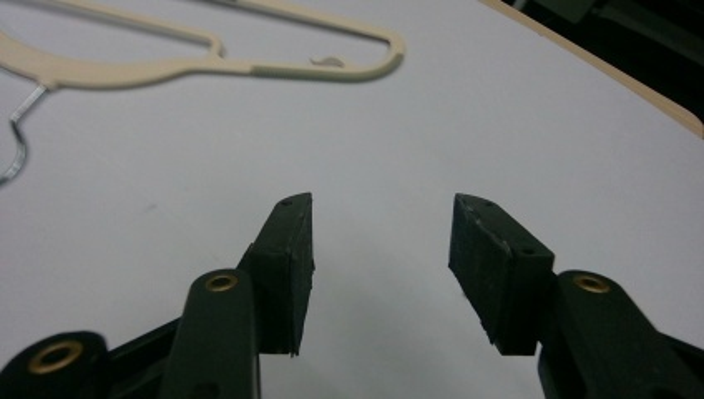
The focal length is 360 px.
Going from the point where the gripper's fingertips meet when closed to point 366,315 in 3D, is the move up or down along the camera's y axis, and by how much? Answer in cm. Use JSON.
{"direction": "down", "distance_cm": 4.8}

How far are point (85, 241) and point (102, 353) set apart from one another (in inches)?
5.04

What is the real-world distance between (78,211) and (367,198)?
14.2cm

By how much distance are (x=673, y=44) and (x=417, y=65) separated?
89.5 centimetres

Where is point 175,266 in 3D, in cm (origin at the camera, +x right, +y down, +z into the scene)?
(-7.9, 3.0, 16.2)

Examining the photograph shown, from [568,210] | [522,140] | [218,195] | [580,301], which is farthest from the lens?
[522,140]

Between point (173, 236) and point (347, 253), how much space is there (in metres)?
0.08

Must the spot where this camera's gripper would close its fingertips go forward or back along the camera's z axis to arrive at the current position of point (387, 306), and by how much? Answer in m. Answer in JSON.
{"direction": "forward", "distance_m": 0.061}

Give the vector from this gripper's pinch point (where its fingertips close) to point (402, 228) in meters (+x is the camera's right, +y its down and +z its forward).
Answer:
(0.020, 0.010, 0.088)

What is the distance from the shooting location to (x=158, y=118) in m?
0.21

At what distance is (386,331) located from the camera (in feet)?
0.55

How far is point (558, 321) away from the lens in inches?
2.50

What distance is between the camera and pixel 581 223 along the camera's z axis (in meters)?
0.23

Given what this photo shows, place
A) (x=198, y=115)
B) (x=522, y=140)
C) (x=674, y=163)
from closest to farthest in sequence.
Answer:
(x=198, y=115) < (x=522, y=140) < (x=674, y=163)

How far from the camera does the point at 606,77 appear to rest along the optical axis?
13.78 inches

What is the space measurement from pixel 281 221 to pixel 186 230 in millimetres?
107

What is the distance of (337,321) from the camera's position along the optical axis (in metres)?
0.16

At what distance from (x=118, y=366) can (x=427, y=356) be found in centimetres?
13.5

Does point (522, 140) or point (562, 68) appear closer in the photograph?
point (522, 140)

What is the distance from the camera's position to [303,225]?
0.09 m

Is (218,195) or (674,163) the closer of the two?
(218,195)

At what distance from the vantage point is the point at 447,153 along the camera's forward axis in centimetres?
24.2

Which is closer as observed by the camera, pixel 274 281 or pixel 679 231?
pixel 274 281

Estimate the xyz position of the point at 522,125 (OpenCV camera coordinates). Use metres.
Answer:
(0.132, -0.057, 0.279)

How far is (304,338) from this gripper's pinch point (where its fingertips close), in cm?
7.6

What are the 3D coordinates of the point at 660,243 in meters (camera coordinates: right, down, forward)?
(0.207, 0.030, 0.240)

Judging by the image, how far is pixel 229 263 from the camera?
0.17 meters
